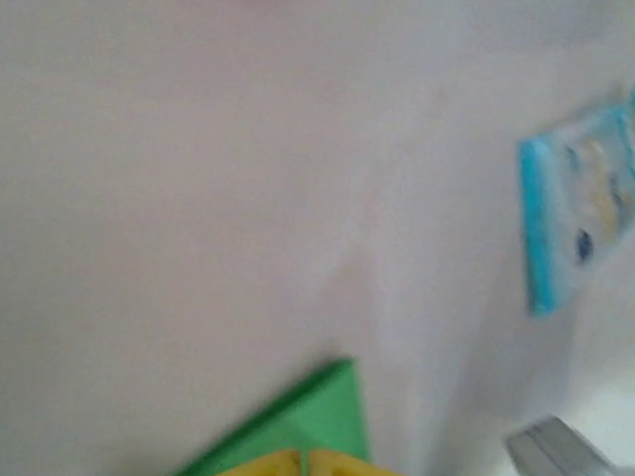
Operator: Which is further off, the spot at x=620, y=385 or the spot at x=244, y=193?
Robot: spot at x=620, y=385
Operator: closer to camera: the spot at x=606, y=72 or the spot at x=404, y=325?
Robot: spot at x=404, y=325
Operator: What depth does the camera see the spot at x=154, y=122 at? Measure in m. A rough figure will do. Leave out the unit.
Robot: 0.12
Operator: The spot at x=252, y=205 is how far from the camera? Measure in m. A rough figure will do. Leave out the unit.
Robot: 0.14
Operator: Roughly how far is the spot at x=606, y=72 from the spot at x=244, y=193 in the actual scene? Measure in m. A rough figure will do. Leave out the unit.
Robot: 0.31
Operator: Not the pixel distance, the real one: how far is the spot at x=404, y=325 from the spot at x=154, y=122? Measure in m. A rough figure will do. Leave out the unit.
Robot: 0.12
Operator: How much distance separates the camera from the spot at x=505, y=82? Measure in m. A rough figure will do. Leave out the unit.
Robot: 0.25
